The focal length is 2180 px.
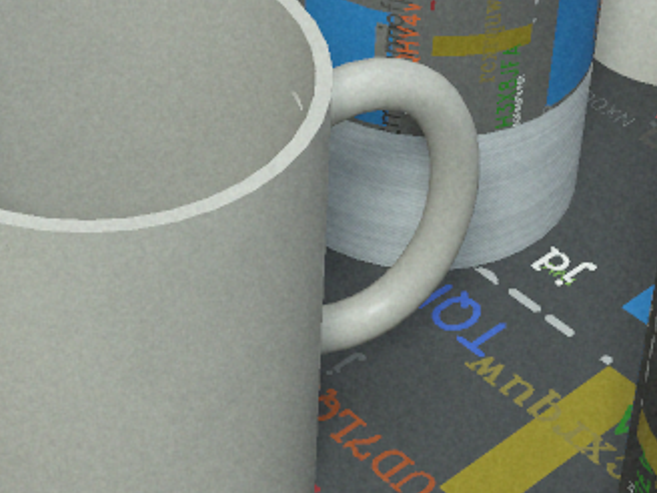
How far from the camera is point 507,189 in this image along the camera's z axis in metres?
0.49

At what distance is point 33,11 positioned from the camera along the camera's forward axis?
420 millimetres

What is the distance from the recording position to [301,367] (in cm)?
41.1

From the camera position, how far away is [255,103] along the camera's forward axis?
42.5 cm

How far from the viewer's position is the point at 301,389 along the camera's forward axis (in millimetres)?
415

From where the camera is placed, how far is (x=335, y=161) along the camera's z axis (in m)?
0.49

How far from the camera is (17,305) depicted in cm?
36.8

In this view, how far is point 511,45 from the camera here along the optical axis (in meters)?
0.46

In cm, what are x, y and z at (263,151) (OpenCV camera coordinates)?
(-1.3, -1.9, 43.1)

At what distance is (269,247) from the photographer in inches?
14.82
